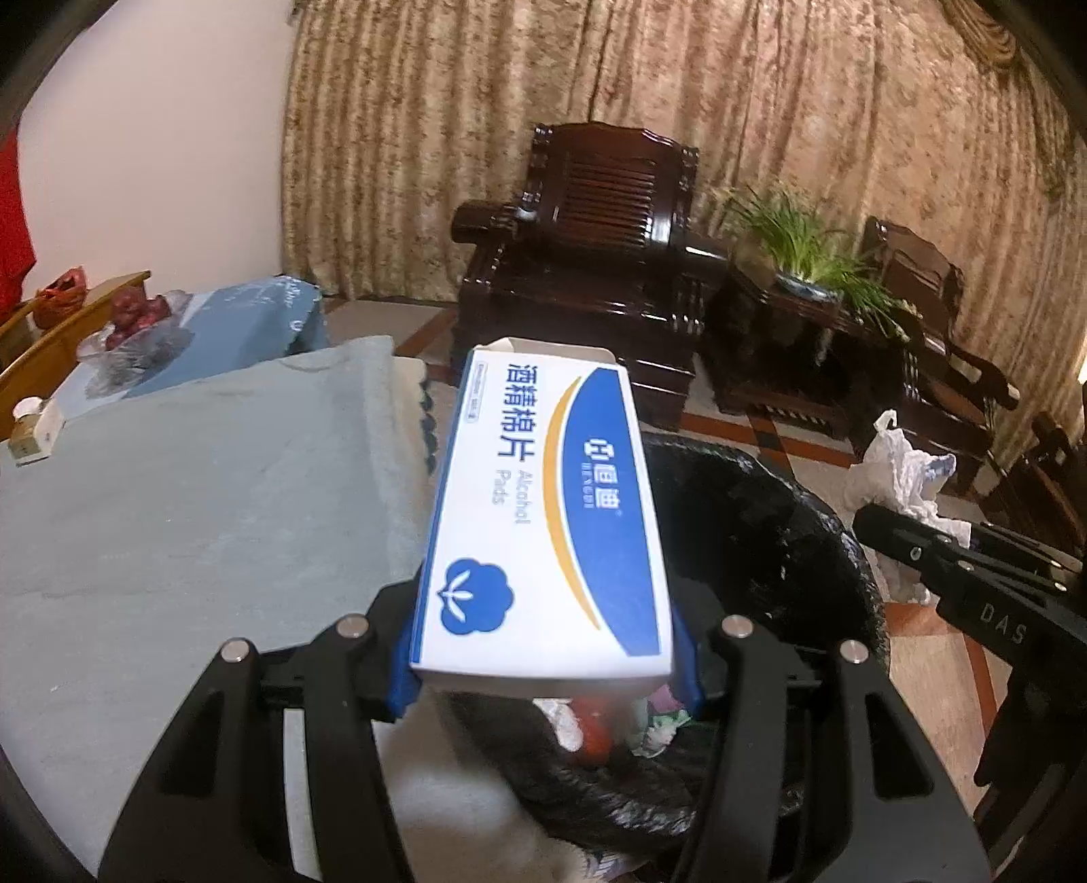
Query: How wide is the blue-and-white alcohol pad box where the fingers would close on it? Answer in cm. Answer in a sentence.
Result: The true width of the blue-and-white alcohol pad box is 5.4 cm.
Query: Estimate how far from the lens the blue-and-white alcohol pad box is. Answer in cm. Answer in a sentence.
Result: The camera sees the blue-and-white alcohol pad box at a depth of 9.4 cm.
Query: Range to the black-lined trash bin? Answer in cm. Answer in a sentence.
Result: Looking through the camera, the black-lined trash bin is about 32.0 cm away.
